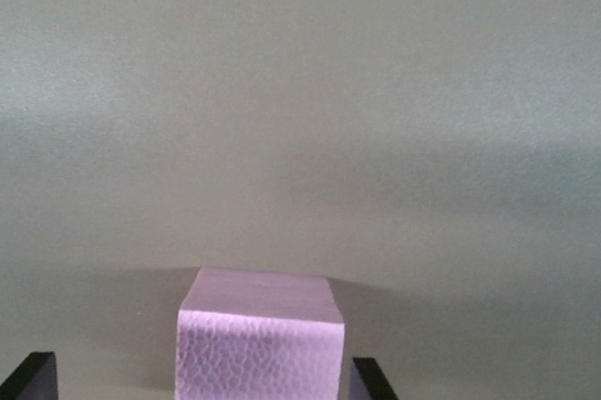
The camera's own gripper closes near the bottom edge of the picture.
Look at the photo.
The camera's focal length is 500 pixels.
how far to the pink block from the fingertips roughly 2.3 cm
